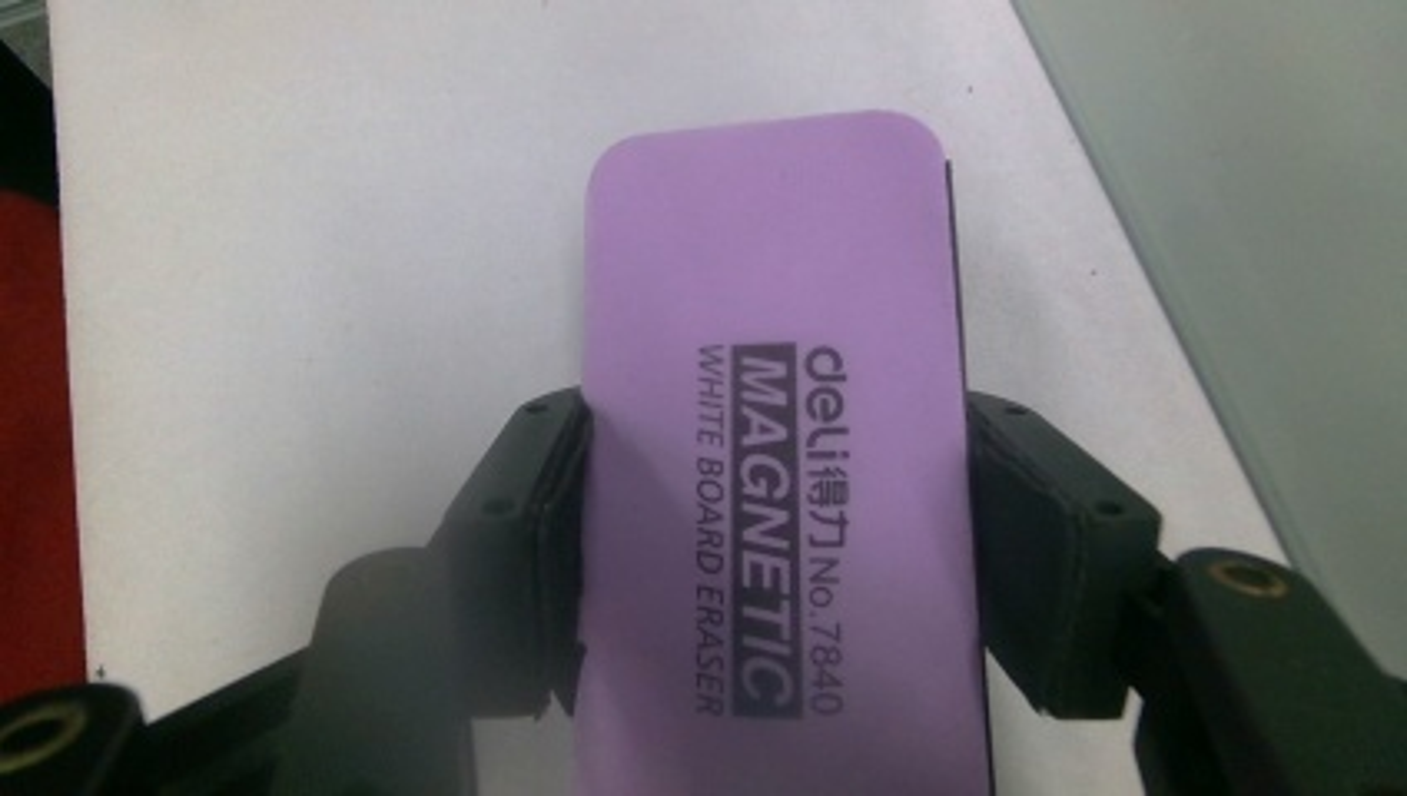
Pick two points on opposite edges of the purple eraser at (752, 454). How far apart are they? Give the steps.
Physical span ≈ 4.2 cm
Opposite edges: (592, 454), (963, 454)
Span in pixels = 963 − 592 = 371 px
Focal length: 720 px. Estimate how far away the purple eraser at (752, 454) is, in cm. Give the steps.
Depth = focal length × physical span ÷ span in pixels = 720 × 4.2 ÷ 371 = 8.2 cm
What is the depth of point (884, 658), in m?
0.08
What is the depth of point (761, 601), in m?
0.08
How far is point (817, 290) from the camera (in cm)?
8.2
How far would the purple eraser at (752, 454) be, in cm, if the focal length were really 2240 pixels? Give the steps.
Depth = focal length × physical span ÷ span in pixels = 2240 × 4.2 ÷ 371 = 25.4 cm
